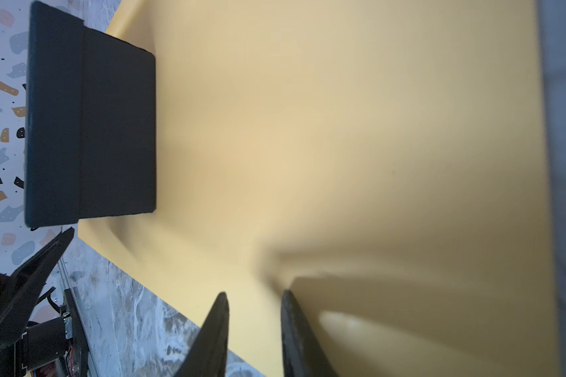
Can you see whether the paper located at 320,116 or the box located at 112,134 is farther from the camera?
box
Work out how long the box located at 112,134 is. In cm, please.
12.0
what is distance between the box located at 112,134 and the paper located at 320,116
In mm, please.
147
